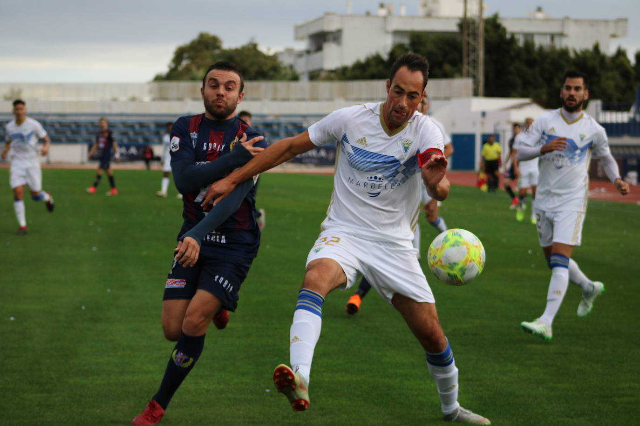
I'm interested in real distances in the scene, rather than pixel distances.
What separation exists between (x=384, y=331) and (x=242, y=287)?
3.12 meters

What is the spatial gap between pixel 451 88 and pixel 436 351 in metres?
54.0

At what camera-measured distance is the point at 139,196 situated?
25.5 metres

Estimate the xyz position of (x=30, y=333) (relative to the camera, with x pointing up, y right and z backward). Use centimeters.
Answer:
(-119, -287, -798)

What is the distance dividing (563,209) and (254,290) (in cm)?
421

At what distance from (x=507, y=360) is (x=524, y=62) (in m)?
65.4

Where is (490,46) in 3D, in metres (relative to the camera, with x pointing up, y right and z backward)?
(14.27, 14.59, -69.12)

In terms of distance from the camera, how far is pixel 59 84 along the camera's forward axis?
60.4 metres

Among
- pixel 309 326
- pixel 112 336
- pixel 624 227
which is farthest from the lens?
pixel 624 227

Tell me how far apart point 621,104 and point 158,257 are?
3180cm

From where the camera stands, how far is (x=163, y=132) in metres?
57.3

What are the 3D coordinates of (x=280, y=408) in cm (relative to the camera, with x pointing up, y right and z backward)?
(-142, -29, -584)

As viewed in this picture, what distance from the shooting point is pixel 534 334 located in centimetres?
787

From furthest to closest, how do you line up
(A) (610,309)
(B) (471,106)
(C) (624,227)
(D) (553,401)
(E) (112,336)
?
(B) (471,106) > (C) (624,227) > (A) (610,309) > (E) (112,336) > (D) (553,401)

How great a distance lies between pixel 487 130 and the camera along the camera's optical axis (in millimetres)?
49906

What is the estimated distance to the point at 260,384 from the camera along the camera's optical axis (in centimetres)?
641

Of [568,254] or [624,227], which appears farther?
[624,227]

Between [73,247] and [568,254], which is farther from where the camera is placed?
[73,247]

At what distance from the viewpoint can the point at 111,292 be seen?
33.9ft

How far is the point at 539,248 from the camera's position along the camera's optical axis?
49.8ft

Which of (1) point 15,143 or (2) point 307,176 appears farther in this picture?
(2) point 307,176

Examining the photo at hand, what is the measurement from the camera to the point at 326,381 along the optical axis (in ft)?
21.4

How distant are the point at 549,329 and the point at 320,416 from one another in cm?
322
